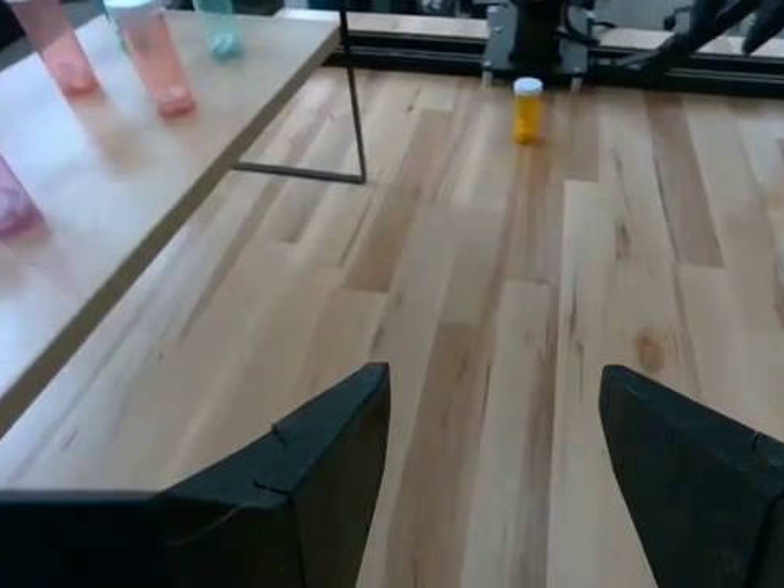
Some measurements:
gripper tip distance to the salmon-pink medicine bottle seen at [79, 84] (metres) ... 0.360
